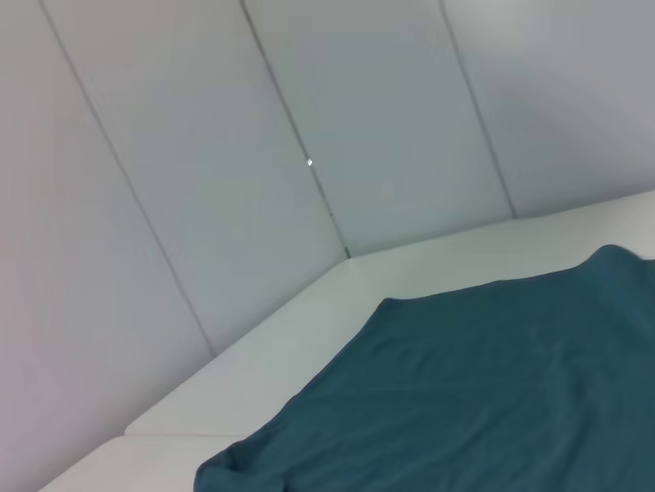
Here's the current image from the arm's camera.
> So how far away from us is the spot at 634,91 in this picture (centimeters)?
87.4cm
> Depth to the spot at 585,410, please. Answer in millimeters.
473mm
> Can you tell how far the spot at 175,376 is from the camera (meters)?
1.015m
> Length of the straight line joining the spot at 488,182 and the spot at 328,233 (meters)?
0.369m
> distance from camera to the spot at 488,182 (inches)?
41.5in
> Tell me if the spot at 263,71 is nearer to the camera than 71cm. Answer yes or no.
no
